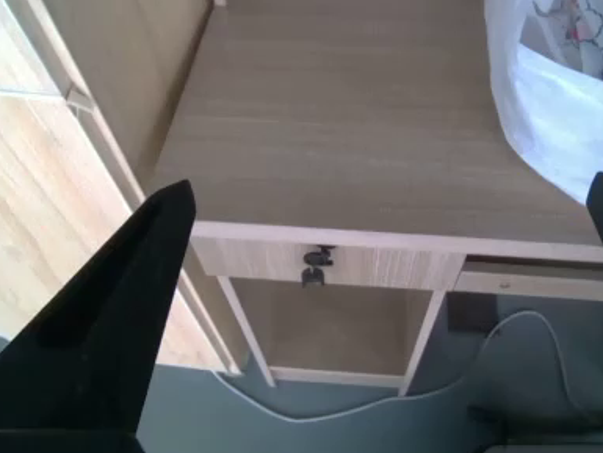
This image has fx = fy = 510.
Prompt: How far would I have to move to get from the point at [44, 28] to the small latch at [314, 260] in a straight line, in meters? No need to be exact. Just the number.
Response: 0.29

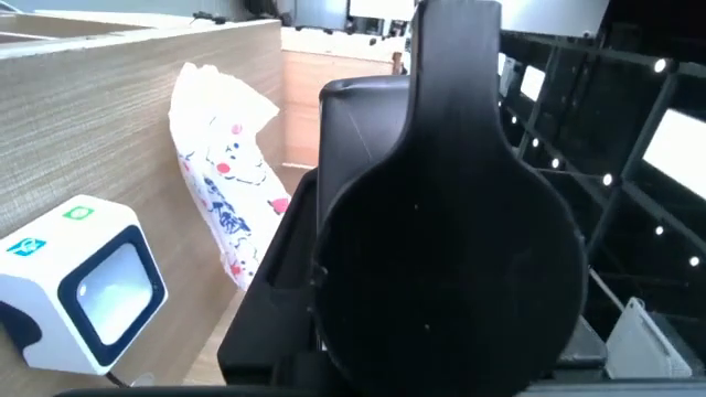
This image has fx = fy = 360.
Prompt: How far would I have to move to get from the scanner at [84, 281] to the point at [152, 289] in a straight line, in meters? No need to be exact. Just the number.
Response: 0.07

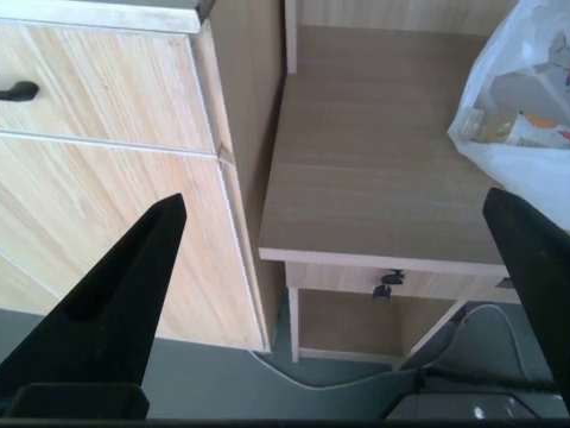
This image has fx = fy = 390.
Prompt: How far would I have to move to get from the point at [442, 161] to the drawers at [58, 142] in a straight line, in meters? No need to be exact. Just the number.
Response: 0.46

